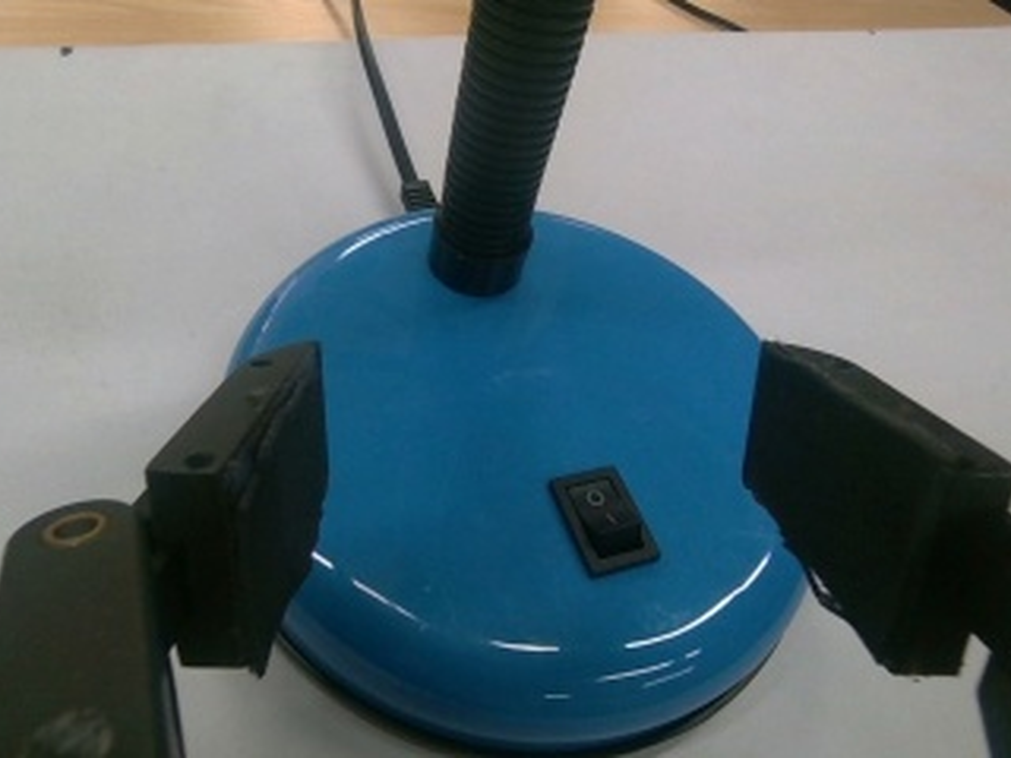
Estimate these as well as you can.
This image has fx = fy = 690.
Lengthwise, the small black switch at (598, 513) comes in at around 19 mm.
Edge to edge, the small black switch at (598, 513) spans 13 mm.
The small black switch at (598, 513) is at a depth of 132 mm.
